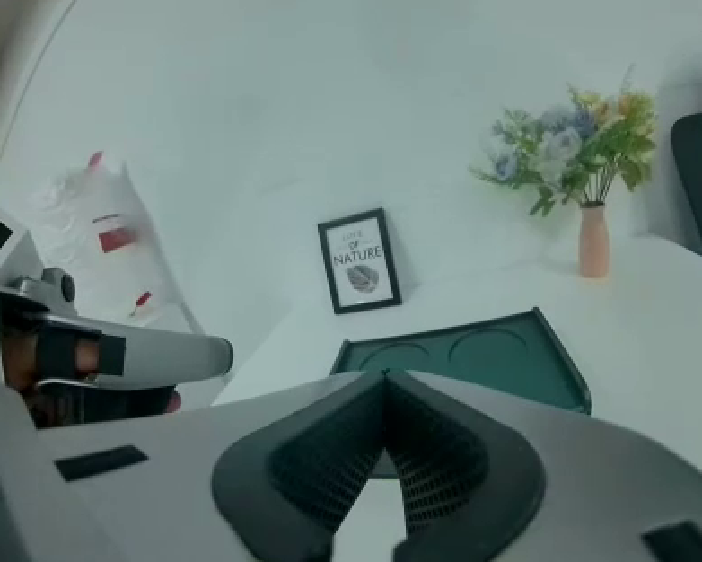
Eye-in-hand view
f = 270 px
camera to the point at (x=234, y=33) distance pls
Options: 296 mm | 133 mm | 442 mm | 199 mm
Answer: 442 mm
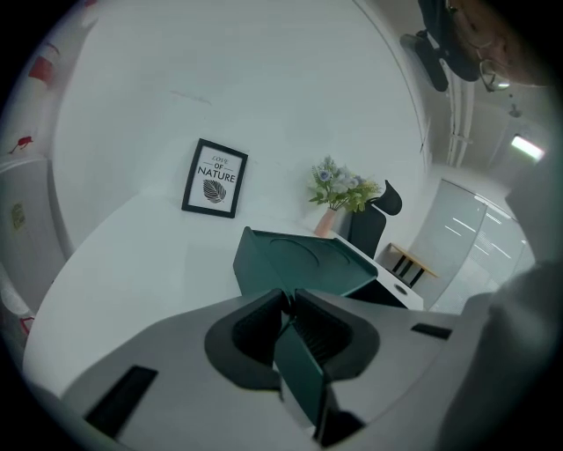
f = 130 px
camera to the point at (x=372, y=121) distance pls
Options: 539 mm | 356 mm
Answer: 539 mm
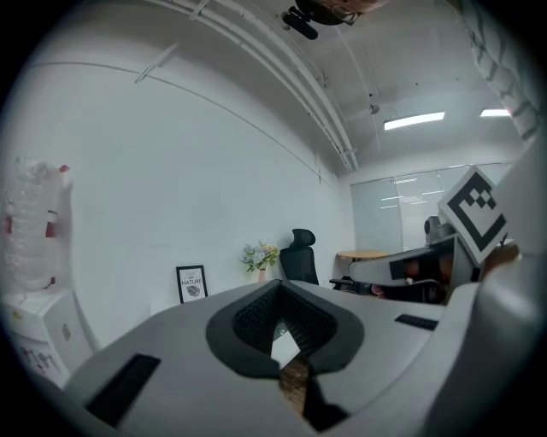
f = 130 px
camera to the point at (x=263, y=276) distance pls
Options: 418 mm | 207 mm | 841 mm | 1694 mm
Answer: 841 mm
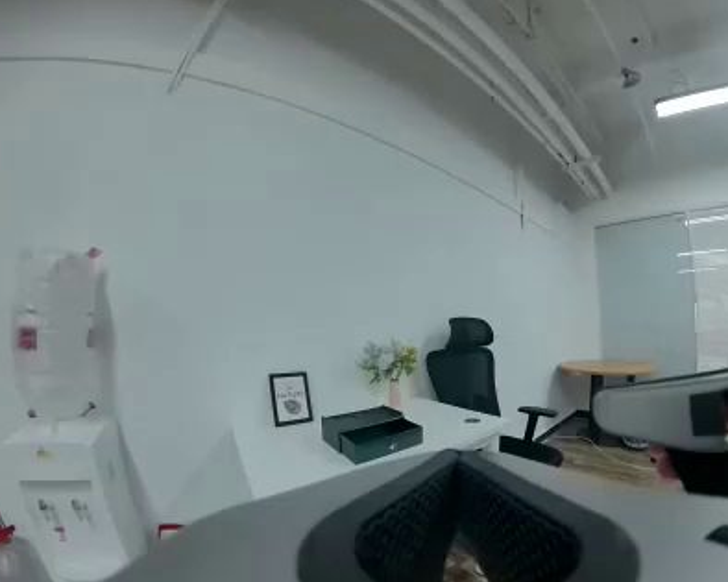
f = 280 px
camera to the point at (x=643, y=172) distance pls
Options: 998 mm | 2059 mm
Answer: 2059 mm
